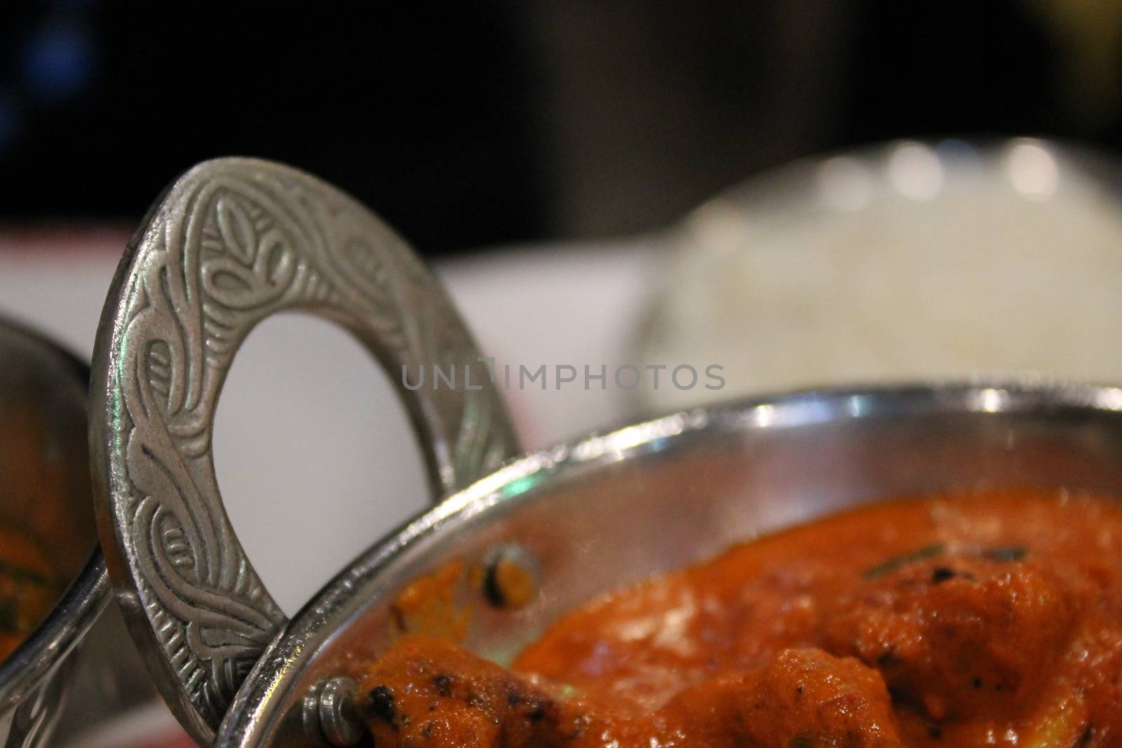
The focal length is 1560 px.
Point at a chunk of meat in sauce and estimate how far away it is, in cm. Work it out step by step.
Pixel: (958, 631)
Edge pixels: (824, 627), (1071, 638)
Span in pixels = √((1071 − 824)² + (638 − 627)²) = 247 px
Real span ≈ 3.6 cm
Depth = focal length × real span / span in pixels = 1560 × 3.6 / 247 = 22.7 cm
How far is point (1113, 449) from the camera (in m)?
0.275
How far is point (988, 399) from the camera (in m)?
0.277
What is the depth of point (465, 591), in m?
0.248
